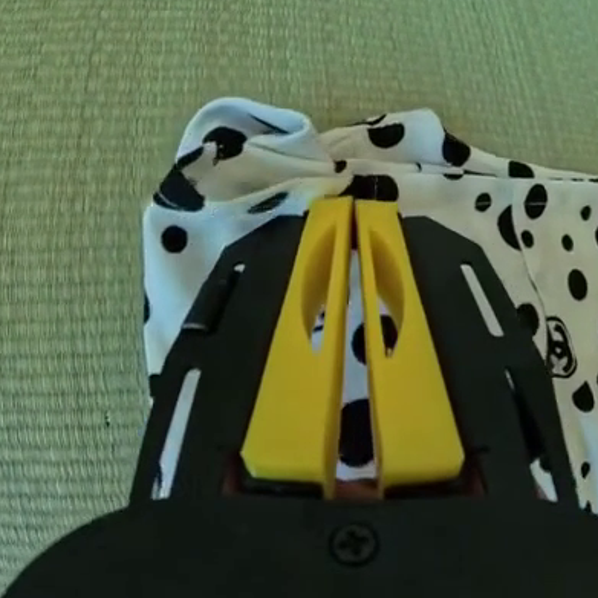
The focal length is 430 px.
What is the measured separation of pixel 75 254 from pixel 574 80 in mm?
550

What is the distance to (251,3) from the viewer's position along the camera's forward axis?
0.32m

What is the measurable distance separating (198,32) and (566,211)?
0.38m

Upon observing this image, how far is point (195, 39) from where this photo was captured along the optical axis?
30.1cm

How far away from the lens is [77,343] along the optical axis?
10.76 inches

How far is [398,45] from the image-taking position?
0.34 meters

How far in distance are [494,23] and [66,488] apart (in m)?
0.58

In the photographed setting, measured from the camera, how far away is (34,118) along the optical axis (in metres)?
0.27

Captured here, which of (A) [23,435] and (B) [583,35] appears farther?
(B) [583,35]

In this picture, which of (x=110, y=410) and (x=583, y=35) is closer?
(x=110, y=410)

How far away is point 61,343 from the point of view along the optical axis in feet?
0.89

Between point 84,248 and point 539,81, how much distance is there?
473mm

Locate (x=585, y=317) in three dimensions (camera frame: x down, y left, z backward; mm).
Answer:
(26, -264, -348)

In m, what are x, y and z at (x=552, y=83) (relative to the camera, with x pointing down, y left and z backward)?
(-0.238, -0.289, -0.391)

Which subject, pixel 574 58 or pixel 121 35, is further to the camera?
pixel 574 58

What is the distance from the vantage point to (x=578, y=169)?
389 millimetres

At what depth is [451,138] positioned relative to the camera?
325 mm

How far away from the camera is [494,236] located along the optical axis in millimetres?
331

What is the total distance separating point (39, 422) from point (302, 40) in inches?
14.11

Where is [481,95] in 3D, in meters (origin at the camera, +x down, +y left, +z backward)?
(-0.196, -0.178, -0.363)

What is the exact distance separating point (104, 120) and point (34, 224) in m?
0.09
